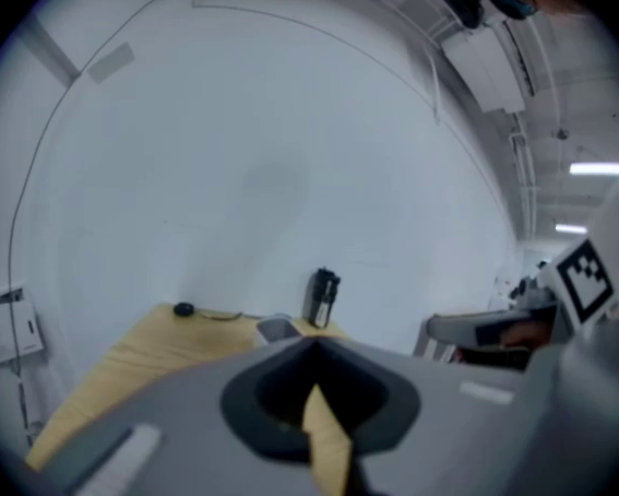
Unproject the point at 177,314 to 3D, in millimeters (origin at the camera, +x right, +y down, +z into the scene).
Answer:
(-360, 175, 358)

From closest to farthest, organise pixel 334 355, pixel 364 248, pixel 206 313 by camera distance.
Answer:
pixel 334 355, pixel 206 313, pixel 364 248

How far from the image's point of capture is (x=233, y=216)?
1.505ft

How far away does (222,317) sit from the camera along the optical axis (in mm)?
434

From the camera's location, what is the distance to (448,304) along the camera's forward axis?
98.9 cm

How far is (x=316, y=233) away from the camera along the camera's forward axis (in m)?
0.556

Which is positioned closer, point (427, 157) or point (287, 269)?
point (287, 269)

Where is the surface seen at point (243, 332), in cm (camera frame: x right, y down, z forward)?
(-17.7, 22.6, 39.4)

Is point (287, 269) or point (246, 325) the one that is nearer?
point (246, 325)

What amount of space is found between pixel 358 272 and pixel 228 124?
69.6cm

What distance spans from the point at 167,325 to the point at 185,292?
0.407 feet

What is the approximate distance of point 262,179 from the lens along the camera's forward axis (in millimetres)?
480

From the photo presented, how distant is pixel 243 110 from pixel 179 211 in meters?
0.376

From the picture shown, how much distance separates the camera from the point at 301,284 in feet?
1.811

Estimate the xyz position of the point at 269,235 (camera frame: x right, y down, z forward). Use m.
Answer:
(-0.125, -0.039, 0.502)

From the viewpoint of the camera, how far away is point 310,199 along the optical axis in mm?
539

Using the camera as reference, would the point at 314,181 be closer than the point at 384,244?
Yes

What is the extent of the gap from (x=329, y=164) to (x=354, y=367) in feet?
1.990

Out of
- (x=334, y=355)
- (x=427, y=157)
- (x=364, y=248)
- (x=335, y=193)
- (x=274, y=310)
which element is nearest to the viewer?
(x=334, y=355)

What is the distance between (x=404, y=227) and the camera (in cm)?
71.4

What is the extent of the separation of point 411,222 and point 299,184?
0.576 m

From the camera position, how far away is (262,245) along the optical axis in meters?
0.497

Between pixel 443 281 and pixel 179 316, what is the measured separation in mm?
1386
